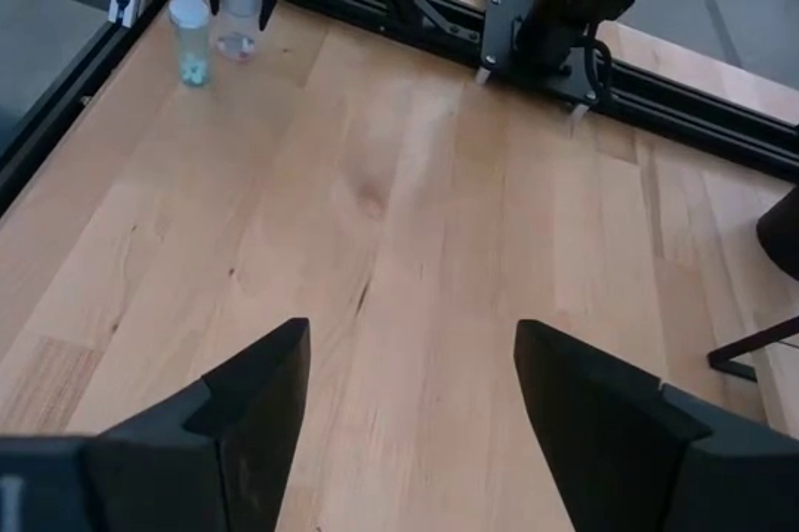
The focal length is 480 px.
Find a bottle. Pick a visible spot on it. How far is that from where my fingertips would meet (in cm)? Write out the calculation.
Where the fingertips would meet: at (413, 344), depth ≈ 10.9 cm
Bottle: at (240, 31), depth ≈ 39.4 cm
Forward = object depth - fingertip depth = 39.4 - 10.9 = 28.5 cm
Right of the fingertips ≈ -11.5 cm
Down from the fingertips ≈ -20.9 cm
Straight-line distance = sqrt(forward^2 + right^2 + down^2) = sqrt(28.5^2 + (-11.5)^2 + (-20.9)^2) = 37.2 cm
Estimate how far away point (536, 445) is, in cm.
30.7
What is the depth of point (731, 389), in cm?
36.5
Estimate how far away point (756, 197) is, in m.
0.49
